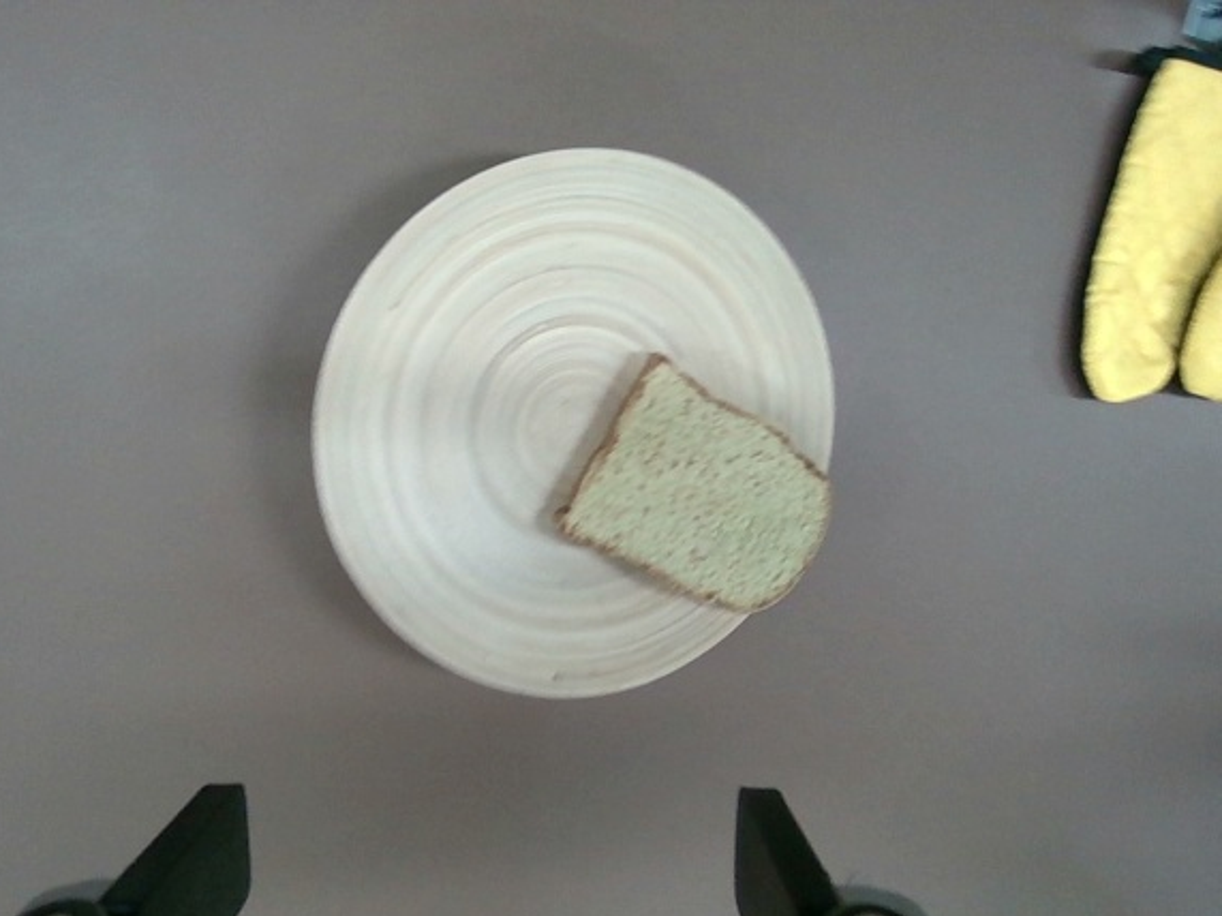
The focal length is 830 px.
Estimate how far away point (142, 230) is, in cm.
40.7
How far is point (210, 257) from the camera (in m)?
0.420
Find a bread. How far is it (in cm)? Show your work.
Pixel: (696, 493)
Edges: (605, 441), (808, 563)
Size in the image = sqrt((808 - 605)**2 + (563 - 441)**2) = 237 px
True size ~ 14.2 cm
Distance from the camera = focal length * true size / size in the image = 830 * 14.2 / 237 = 49.7 cm
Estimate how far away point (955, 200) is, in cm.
54.4
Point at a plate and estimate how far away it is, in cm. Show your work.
Pixel: (491, 341)
Edges: (434, 658), (701, 177)
Size in the image = sqrt((701 - 434)**2 + (658 - 177)**2) = 550 px
True size ~ 30.0 cm
Distance from the camera = focal length * true size / size in the image = 830 * 30.0 / 550 = 45.3 cm
